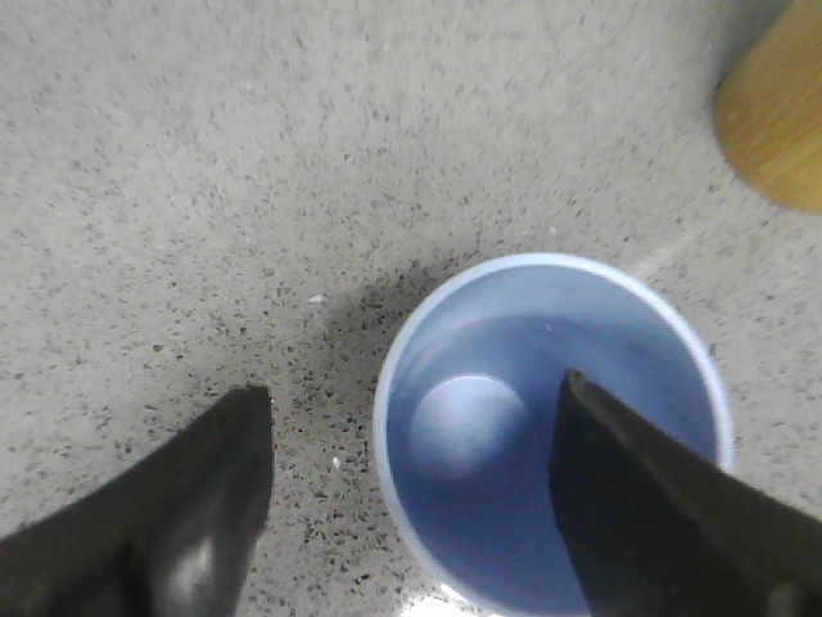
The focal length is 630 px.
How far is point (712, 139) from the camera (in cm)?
27.7
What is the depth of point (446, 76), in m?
0.277
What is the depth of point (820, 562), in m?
0.063
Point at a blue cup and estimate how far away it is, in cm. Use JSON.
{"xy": [480, 356], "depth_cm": 22.8}
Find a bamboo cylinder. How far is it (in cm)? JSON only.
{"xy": [768, 99], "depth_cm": 23.9}
